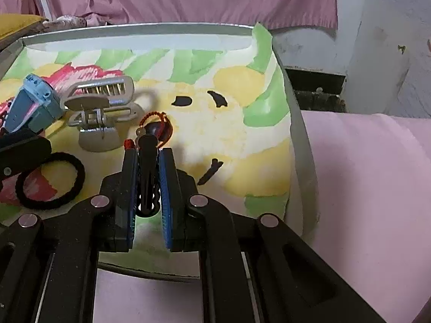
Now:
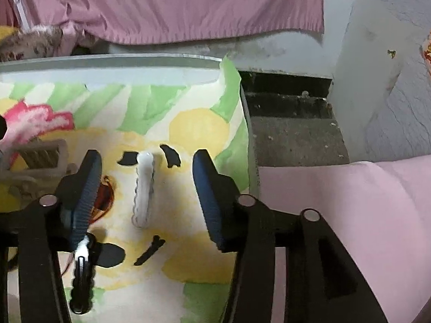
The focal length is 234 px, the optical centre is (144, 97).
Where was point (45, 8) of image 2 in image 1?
[68, 1]
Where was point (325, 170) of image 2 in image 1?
[346, 115]
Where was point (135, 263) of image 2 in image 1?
[198, 183]
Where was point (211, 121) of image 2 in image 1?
[248, 74]
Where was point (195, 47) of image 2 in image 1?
hidden
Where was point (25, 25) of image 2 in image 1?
[48, 17]
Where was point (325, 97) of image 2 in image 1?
[338, 94]
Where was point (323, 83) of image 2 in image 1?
[336, 79]
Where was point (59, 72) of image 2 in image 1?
[106, 39]
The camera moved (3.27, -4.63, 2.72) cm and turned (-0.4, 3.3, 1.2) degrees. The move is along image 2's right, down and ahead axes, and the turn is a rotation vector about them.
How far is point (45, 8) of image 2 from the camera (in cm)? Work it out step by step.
Match in image 1: (68, 1)
Lens distortion: too large to triangulate
Depth by eye: about 114.0 cm
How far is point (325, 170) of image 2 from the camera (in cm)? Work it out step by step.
Match in image 1: (346, 115)
Lens distortion: too large to triangulate
Depth by eye: about 13.6 cm
